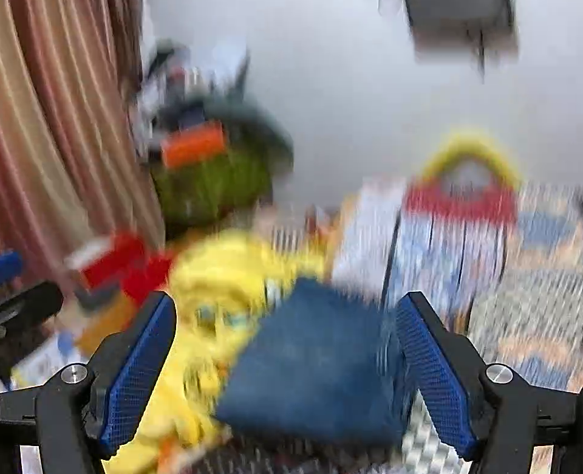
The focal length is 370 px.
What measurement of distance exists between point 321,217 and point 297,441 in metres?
0.79

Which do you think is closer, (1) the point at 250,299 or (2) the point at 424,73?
(1) the point at 250,299

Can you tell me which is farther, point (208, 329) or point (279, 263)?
point (279, 263)

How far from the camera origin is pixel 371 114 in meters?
1.49

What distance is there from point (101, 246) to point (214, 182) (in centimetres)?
59.8

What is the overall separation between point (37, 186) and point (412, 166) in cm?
164.8

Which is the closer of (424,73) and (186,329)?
(186,329)

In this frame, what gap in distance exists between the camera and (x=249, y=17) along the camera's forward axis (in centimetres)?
153.7

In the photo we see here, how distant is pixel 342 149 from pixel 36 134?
140.7 centimetres

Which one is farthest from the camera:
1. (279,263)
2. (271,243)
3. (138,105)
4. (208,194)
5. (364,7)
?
(138,105)

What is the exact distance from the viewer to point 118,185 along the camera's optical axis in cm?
167.8

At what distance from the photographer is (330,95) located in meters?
1.54

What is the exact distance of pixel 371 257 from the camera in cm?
67.1

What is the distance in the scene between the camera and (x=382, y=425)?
33.3cm

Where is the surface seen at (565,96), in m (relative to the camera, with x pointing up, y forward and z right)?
(0.480, 1.021, 0.999)

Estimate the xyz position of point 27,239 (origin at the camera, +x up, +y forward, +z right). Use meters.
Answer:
(-0.034, 1.374, -1.178)

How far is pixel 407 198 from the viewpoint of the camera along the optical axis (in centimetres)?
75.3

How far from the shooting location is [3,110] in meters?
1.19

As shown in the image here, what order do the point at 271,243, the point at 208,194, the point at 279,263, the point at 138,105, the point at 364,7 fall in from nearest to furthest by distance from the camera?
the point at 279,263 → the point at 271,243 → the point at 364,7 → the point at 208,194 → the point at 138,105

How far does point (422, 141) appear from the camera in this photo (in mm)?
1433

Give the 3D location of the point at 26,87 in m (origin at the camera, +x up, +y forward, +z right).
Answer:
(0.646, 1.273, -1.193)

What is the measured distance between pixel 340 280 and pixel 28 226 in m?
1.42

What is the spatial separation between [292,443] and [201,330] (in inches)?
10.27
